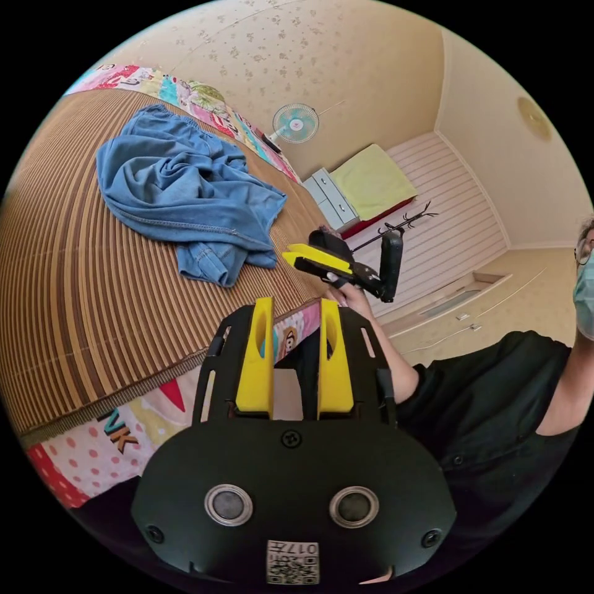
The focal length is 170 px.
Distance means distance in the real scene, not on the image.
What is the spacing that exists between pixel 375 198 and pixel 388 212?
0.285m

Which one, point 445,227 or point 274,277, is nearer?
point 274,277

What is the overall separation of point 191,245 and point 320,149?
2.380 metres

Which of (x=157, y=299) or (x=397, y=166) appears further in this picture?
(x=397, y=166)

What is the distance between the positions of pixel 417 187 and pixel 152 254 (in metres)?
3.073

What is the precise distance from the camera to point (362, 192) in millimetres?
2022

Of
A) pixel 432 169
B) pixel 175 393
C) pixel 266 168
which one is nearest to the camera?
pixel 175 393

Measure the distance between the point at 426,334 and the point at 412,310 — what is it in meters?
1.200

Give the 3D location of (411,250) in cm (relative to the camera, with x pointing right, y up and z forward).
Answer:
(162.4, 75.8, 216.4)

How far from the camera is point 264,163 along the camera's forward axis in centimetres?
76.1

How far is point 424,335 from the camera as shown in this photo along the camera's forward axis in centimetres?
132.2

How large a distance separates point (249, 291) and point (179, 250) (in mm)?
131

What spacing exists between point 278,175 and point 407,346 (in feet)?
5.266

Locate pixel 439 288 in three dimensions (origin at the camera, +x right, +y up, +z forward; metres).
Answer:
(2.092, 0.217, 2.113)

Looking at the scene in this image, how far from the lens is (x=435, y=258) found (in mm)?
2041

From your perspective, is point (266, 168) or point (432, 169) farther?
point (432, 169)

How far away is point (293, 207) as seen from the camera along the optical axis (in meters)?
0.776

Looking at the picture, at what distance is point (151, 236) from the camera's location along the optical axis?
166 millimetres

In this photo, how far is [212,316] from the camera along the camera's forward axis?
0.211 metres

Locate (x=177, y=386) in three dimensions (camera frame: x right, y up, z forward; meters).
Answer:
(-0.128, -0.088, 0.143)

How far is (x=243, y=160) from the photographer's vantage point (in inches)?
19.32

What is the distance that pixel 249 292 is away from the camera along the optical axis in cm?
28.8

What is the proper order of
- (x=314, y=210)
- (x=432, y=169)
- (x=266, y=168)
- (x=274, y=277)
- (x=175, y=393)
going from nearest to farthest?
(x=175, y=393)
(x=274, y=277)
(x=266, y=168)
(x=314, y=210)
(x=432, y=169)
